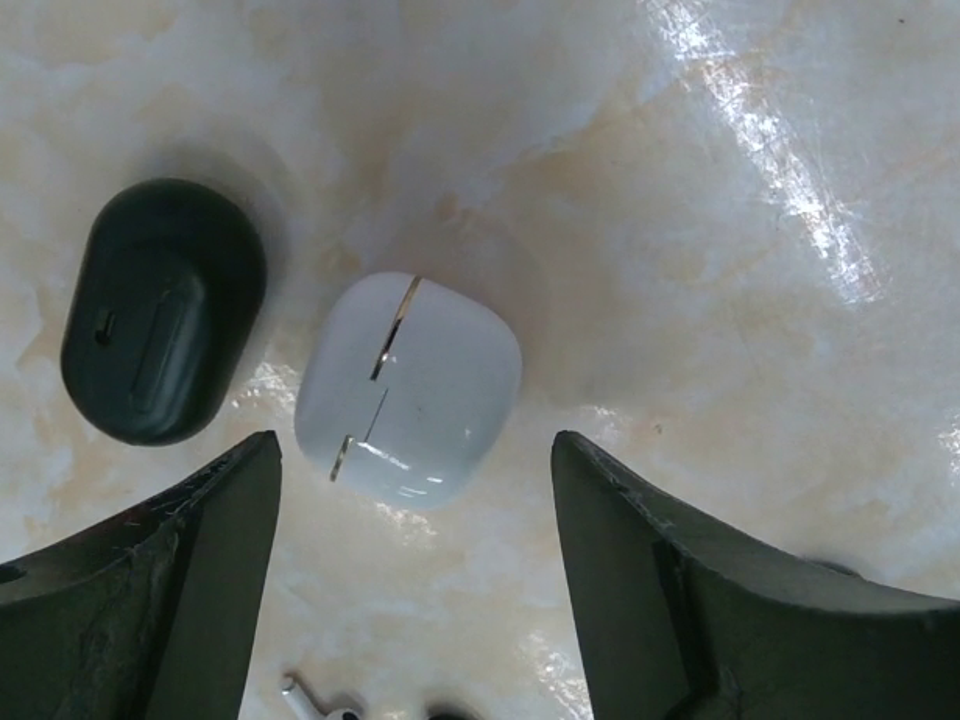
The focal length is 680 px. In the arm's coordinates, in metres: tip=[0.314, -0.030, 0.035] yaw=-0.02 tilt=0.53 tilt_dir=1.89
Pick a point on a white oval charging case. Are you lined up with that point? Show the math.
White oval charging case: at (412, 373)
Going straight down, the gripper lands at: (415, 443)
Error right in the picture ≈ 0.000 m
Error up in the picture ≈ 0.018 m
Picture right, in the arm's axes = (cos(yaw), sin(yaw)) = (cos(-0.02), sin(-0.02)) = (1.000, -0.020)
Picture up, in the arm's axes = (-sin(yaw), cos(yaw)) = (0.020, 1.000)
Move = error right · picture right + error up · picture up = 0.000 · (1.000, -0.020) + 0.018 · (0.020, 1.000) = (0.000, 0.018) m
New position = tip + move = (0.314, -0.030) + (0.000, 0.018) = (0.314, -0.012) m
Distance to move = √(0.000² + 0.018²) = 0.018 m
Lined up (within 0.02 m)? 0.018 < 0.02, so yes
